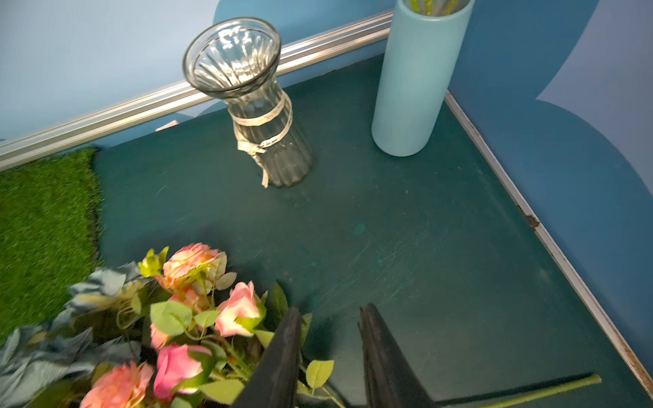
**To get the stem at (x=549, y=391) out of the picture by the shortest sideways route, do I slide it left or right?
Options: left | right**
right

**If the pink rosebud at (x=239, y=306) drifted to the right in the image and the light-blue vase at (x=425, y=40) didn't move, would the two get closer horizontally?
Options: no | yes**
yes

**If a person has spotted the pink rosebud at (x=239, y=306), is looking rightward in the picture the right advice for finding the stem at (x=549, y=391)?
Options: no | yes**
yes

**Suppose you stand behind the camera facing the same way. Which shoulder, right or left, is the light-blue vase at (x=425, y=40) closer to?
Options: right | left**
right

